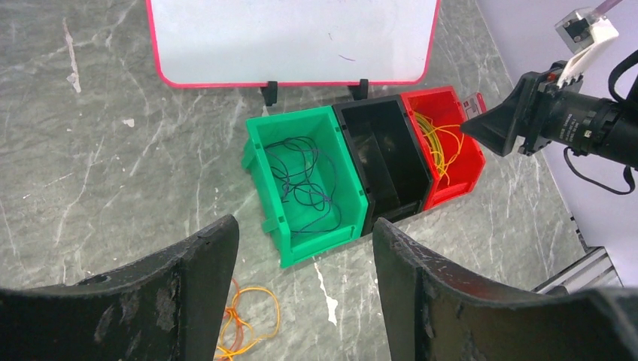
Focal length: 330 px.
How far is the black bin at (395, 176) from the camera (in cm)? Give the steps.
True span ≈ 17.9 cm
Edges: (372, 99), (400, 219)
Span in pixels = √((400 - 372)² + (219 - 99)²) = 123 px
Distance from the camera = focal length × true span / span in pixels = 330 × 17.9 / 123 = 48.0 cm
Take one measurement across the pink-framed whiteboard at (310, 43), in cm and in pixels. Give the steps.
True span ≈ 41.7 cm
Edges: (153, 43), (432, 43)
Span in pixels = 432 - 153 = 279 px
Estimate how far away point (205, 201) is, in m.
0.41
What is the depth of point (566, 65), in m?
0.34
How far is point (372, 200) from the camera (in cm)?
41.8
